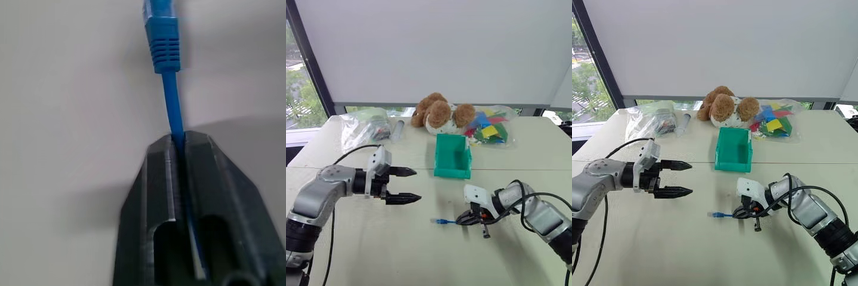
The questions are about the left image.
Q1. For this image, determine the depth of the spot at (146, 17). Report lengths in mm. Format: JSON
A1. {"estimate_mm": 99}

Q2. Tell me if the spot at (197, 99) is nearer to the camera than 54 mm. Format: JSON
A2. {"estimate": false}

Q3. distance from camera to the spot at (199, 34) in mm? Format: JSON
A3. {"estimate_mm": 109}

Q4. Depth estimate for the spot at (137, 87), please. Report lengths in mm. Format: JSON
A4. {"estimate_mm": 110}

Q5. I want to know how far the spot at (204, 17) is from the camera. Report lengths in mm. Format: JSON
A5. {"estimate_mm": 109}

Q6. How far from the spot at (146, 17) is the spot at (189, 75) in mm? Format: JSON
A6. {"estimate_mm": 25}

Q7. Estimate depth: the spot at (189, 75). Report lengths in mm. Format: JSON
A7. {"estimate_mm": 108}

